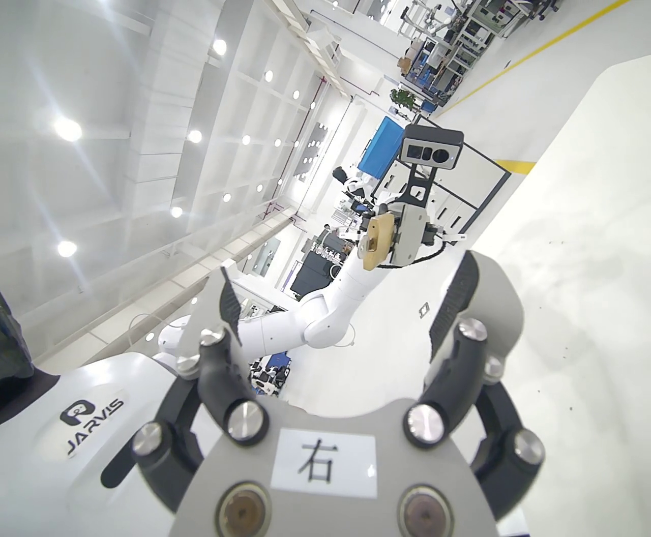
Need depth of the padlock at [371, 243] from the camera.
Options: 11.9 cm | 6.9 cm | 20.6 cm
20.6 cm
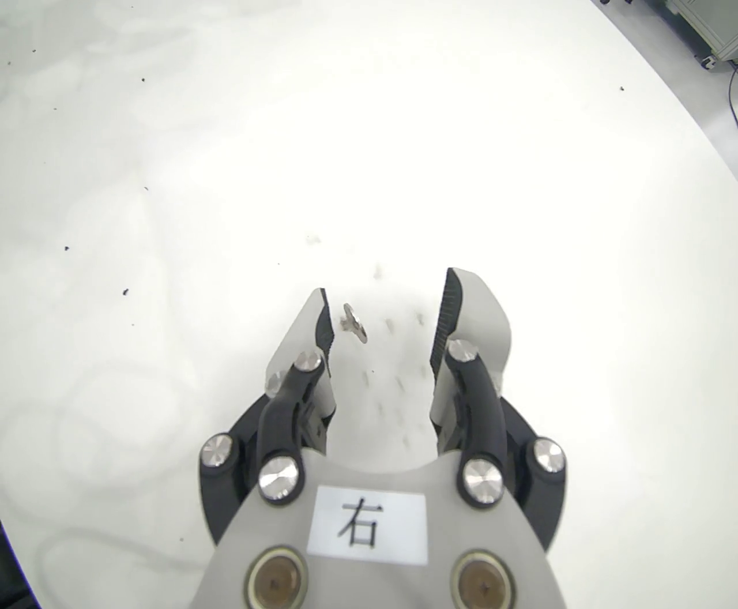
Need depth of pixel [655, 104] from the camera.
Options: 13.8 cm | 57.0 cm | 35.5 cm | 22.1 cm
22.1 cm
